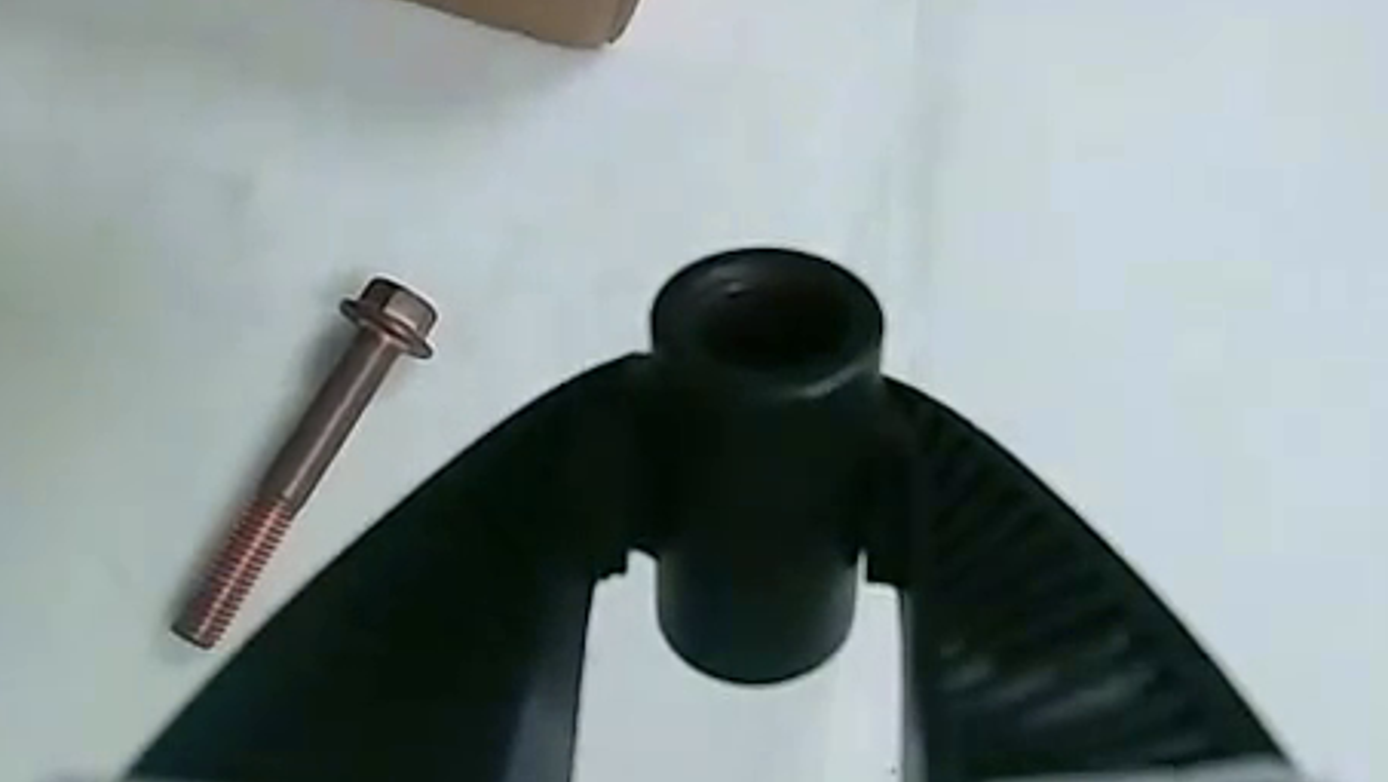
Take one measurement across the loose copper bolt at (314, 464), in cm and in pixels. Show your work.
True size ≈ 7.1 cm
Opposite edges: (222, 639), (407, 289)
Apparent size = √((407 − 222)² + (639 − 289)²) = 396 px
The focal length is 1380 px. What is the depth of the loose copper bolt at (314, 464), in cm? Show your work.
Distance from the camera = focal length × true size ÷ apparent size = 1380 × 7.1 ÷ 396 = 24.7 cm
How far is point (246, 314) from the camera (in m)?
0.28
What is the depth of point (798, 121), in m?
0.32
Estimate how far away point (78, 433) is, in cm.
26.1
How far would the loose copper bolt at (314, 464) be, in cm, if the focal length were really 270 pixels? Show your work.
Distance from the camera = focal length × true size ÷ apparent size = 270 × 7.1 ÷ 396 = 4.8 cm
